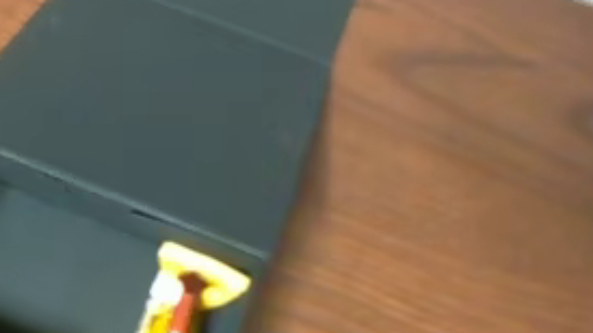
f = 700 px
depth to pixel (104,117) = 41 centimeters
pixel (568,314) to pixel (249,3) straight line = 30 centimeters
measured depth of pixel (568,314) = 49 centimeters
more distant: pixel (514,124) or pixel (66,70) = pixel (514,124)
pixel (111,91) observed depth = 43 centimeters
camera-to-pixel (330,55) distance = 51 centimeters
